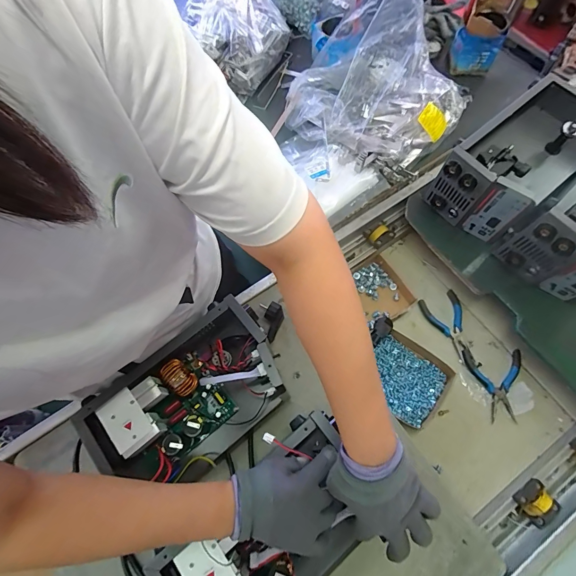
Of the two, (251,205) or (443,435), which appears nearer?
(251,205)

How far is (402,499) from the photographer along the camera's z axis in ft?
1.18

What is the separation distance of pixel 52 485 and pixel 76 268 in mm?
247

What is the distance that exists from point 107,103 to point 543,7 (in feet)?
7.62

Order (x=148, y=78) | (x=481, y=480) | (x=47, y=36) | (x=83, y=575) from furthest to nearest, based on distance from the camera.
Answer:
(x=481, y=480) > (x=83, y=575) > (x=148, y=78) > (x=47, y=36)

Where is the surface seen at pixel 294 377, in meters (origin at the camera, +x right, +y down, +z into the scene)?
(0.013, 0.169, 0.634)

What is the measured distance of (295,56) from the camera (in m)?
0.94

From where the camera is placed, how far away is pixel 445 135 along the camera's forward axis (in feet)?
2.51

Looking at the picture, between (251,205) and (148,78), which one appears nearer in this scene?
(148,78)

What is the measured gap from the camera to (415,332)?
2.429 feet

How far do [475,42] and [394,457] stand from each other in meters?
0.96

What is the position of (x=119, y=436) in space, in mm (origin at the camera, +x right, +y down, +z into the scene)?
(-230, 202, 463)

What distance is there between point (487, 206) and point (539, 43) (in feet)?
5.70

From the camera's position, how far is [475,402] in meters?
0.68

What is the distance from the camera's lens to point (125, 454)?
45.6 centimetres

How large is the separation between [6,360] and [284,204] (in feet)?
0.80

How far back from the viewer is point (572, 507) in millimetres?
568

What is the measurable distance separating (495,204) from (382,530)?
0.56 metres

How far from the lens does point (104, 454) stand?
44.9 cm

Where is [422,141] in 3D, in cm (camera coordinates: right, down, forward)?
(29.9, -32.6, 75.5)

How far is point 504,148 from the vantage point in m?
0.65

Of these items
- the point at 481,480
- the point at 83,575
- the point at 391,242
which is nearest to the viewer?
the point at 83,575
